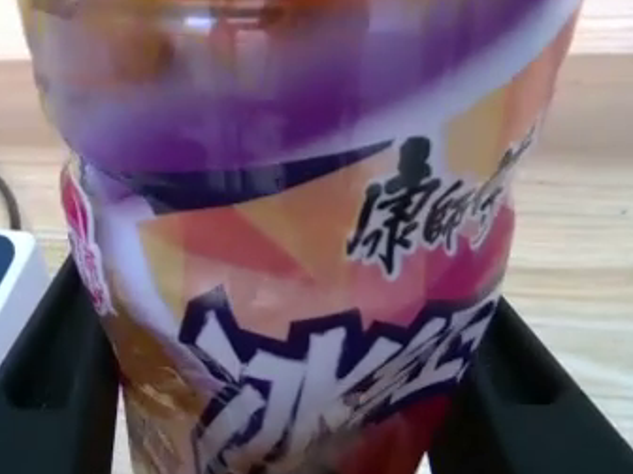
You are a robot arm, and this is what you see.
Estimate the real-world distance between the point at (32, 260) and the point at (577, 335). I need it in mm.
199
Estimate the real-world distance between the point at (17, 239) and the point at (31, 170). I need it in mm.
176
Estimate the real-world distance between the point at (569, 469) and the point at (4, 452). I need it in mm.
66
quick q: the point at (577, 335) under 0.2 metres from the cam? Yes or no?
no
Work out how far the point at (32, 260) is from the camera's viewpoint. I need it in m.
0.179
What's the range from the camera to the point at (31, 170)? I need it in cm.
33.6
